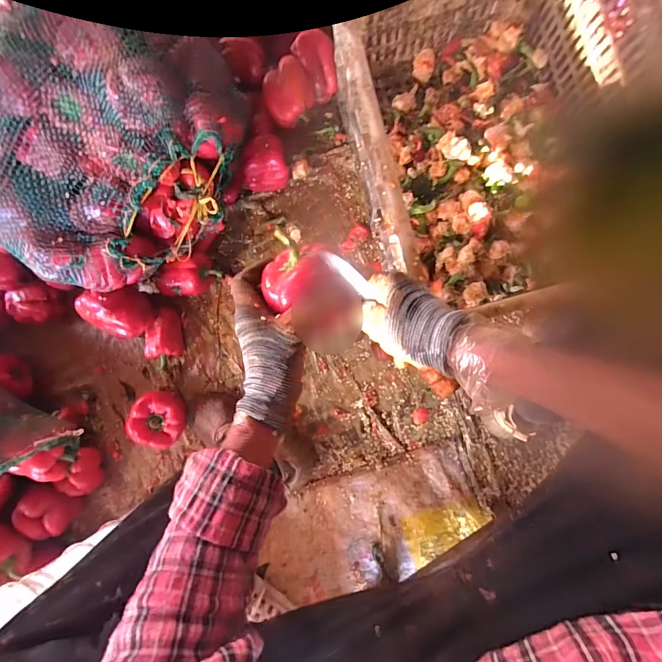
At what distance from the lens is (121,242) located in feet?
2.035

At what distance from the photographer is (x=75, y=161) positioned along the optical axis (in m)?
0.582

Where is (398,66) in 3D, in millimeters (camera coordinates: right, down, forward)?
(129, -502, 751)

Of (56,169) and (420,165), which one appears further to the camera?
(420,165)

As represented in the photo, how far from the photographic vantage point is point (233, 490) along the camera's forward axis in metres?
0.301

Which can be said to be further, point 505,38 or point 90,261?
point 505,38

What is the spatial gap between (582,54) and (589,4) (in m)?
0.057

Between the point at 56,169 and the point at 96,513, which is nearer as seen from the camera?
the point at 56,169

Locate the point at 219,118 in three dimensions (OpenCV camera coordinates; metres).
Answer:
(-0.168, -0.319, 0.593)

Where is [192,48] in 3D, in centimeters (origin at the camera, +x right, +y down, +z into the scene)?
(-20.5, -41.7, 58.3)

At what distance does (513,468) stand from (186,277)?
2.286ft

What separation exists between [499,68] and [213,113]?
1.586 ft

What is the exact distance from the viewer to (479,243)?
62.2 cm

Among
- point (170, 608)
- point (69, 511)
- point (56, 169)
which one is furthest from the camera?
point (69, 511)

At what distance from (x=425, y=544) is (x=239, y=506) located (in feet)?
1.799

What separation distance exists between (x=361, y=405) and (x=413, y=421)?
0.334 ft

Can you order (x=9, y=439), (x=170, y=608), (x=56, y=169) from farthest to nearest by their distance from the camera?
1. (x=9, y=439)
2. (x=56, y=169)
3. (x=170, y=608)

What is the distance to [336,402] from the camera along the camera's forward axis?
756mm

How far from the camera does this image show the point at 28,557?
28.36 inches

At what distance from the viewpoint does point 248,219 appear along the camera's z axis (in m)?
0.790

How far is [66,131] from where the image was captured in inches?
22.27

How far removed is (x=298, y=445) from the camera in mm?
754

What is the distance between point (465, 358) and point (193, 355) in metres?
0.626
